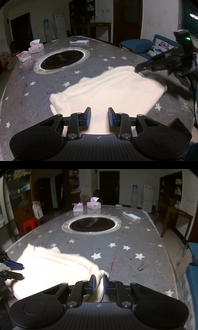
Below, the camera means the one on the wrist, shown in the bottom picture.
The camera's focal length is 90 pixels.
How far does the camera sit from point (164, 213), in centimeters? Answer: 292.9 centimeters
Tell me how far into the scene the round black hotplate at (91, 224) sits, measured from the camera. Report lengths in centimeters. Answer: 44.9 centimeters
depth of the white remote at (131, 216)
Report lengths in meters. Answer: 0.533 meters
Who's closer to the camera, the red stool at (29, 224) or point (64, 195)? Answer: The red stool at (29, 224)
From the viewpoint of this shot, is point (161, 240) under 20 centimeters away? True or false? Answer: False
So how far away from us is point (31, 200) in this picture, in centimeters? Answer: 153.0 centimeters
